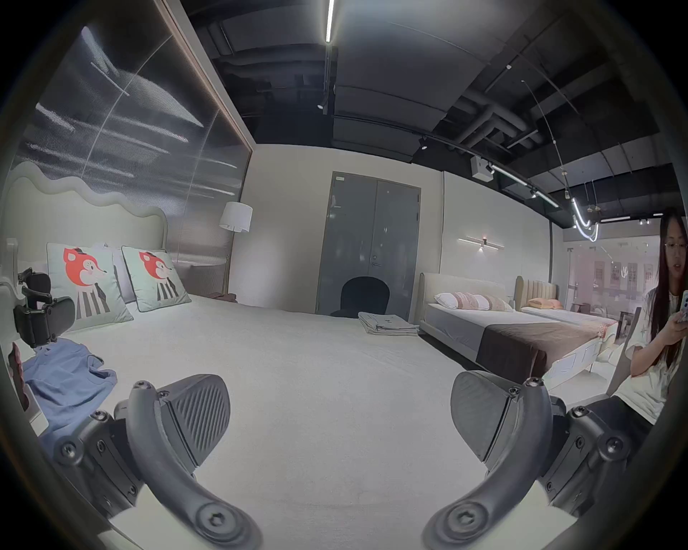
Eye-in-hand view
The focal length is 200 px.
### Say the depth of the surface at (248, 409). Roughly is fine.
~0.34 m

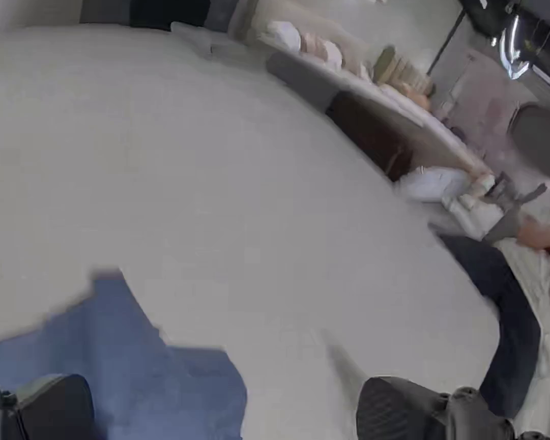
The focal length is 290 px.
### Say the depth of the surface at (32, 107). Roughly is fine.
~0.34 m

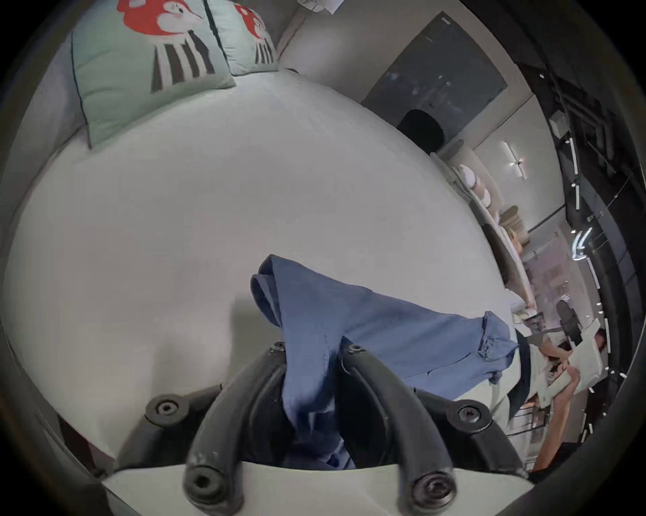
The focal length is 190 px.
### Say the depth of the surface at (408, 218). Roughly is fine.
~0.38 m

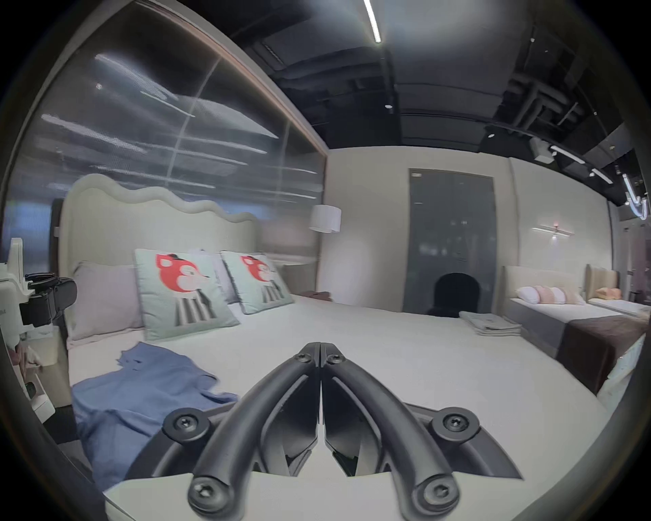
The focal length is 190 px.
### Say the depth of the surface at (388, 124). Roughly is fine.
~2.71 m

